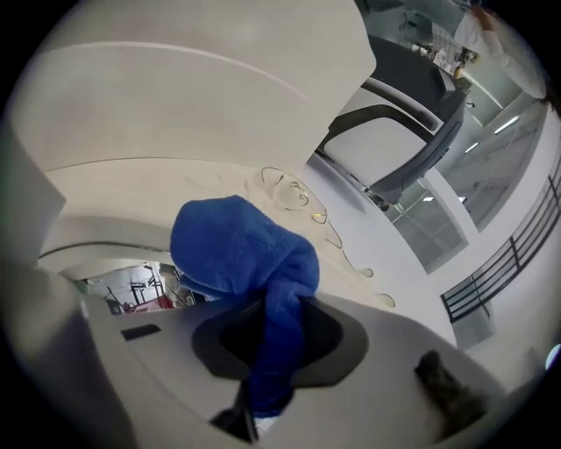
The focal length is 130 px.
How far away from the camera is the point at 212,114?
12.0cm

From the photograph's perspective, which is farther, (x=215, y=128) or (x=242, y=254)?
(x=215, y=128)

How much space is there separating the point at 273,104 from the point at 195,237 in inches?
7.69

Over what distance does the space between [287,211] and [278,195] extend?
2.8 cm

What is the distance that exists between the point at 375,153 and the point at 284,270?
1.785 ft

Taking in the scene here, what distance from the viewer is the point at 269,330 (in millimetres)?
79

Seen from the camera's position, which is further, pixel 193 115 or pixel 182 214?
pixel 193 115

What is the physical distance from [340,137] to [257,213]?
0.569m

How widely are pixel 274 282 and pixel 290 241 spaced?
3.2cm

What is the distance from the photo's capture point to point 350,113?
0.384 m

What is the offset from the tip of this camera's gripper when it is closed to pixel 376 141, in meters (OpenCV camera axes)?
(0.343, -0.353, 0.267)

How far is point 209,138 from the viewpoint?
14.0 cm

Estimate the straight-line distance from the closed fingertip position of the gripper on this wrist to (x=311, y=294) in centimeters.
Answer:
3.2

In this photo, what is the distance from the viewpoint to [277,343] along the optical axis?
0.076 m

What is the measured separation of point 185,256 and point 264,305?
0.064 m

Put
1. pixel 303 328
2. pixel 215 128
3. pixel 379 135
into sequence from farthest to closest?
pixel 379 135
pixel 215 128
pixel 303 328

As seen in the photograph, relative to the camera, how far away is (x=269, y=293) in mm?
85

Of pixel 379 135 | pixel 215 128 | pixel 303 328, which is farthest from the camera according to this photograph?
pixel 379 135

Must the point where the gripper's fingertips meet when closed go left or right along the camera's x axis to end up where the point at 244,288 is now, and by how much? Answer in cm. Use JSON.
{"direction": "left", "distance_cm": 2.2}

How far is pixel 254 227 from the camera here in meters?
0.090

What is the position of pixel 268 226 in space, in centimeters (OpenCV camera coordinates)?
(-1.1, 0.2, 9.5)

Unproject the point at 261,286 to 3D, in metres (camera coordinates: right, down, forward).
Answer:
(-0.016, 0.045, 0.091)

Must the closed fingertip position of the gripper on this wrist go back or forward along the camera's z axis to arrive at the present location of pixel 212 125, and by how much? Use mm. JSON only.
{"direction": "forward", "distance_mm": 24}

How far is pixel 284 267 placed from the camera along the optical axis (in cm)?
9.4

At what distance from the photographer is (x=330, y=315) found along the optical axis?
0.199ft

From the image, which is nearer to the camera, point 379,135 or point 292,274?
point 292,274

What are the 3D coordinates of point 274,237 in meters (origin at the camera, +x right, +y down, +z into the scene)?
(-0.006, 0.009, 0.094)
